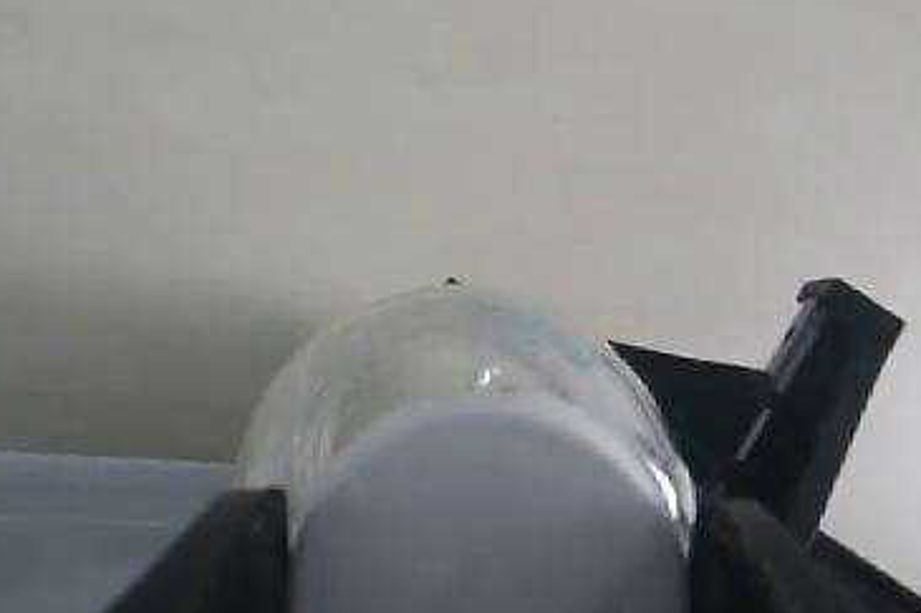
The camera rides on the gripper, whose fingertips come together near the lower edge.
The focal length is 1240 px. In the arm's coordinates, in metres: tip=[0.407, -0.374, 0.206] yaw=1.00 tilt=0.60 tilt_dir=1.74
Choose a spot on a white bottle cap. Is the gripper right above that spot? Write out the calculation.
White bottle cap: pixel (490, 604)
Where the gripper would land: (504, 591)
Gap right in the image ≈ -0.010 m
Gap up in the image ≈ 0.003 m
Image right, in the arm's axes = (cos(yaw), sin(yaw)) = (cos(1.00), sin(1.00)) = (0.540, 0.841)
Image up, in the arm's axes = (-sin(yaw), cos(yaw)) = (-0.841, 0.540)
Move = gap right · image right + gap up · image up = -0.010 · (0.540, 0.841) + 0.003 · (-0.841, 0.540) = (-0.008, -0.007) m
Goal = tip + move = (0.407, -0.374) + (-0.008, -0.007) = (0.399, -0.381) m
Length of the move = √((-0.008)² + (-0.007)²) = 0.011 m
Lined up (within 0.02 m)? 0.011 < 0.02, so yes
